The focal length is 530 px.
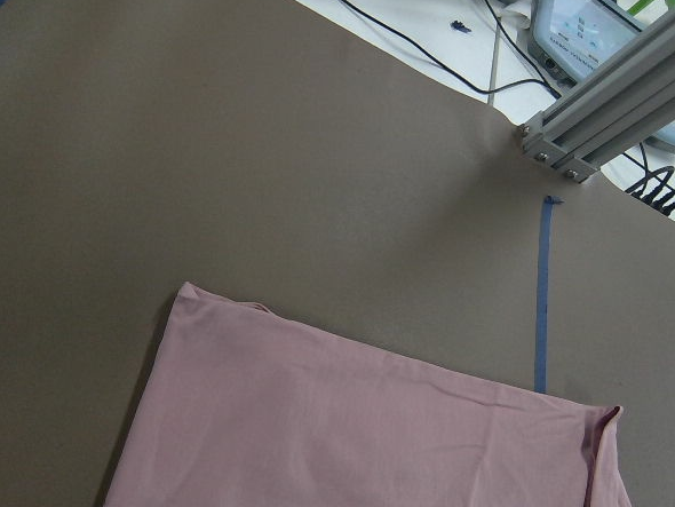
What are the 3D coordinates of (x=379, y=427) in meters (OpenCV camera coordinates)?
(0.023, 0.097, 0.298)

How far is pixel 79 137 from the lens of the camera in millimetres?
290

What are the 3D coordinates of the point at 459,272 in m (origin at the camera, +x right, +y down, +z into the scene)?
(0.085, 0.014, 0.369)

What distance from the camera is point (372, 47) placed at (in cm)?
42.2

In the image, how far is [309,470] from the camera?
0.27m

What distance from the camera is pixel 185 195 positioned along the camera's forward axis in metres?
0.30

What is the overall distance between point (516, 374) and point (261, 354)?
0.18 m

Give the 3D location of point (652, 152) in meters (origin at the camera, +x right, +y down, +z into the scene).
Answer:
(0.455, -0.146, 0.759)

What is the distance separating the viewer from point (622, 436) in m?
0.37

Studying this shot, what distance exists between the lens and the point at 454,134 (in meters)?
0.42

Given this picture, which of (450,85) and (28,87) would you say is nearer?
(28,87)

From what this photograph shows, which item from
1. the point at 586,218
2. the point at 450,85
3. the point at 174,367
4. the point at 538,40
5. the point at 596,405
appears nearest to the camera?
the point at 174,367

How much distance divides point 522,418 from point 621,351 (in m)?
0.13

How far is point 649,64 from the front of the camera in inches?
14.02

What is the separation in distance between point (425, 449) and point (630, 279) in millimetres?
264

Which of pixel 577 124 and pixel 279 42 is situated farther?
pixel 577 124

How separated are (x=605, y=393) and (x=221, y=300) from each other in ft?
0.94

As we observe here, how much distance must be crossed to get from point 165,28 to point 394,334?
0.24m

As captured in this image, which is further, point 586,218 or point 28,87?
point 586,218

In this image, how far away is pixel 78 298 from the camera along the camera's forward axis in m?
0.26

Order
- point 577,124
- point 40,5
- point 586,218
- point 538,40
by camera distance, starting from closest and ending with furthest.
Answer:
point 40,5
point 577,124
point 586,218
point 538,40

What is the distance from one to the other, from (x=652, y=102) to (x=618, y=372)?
0.657 ft

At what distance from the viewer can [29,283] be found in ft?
0.83
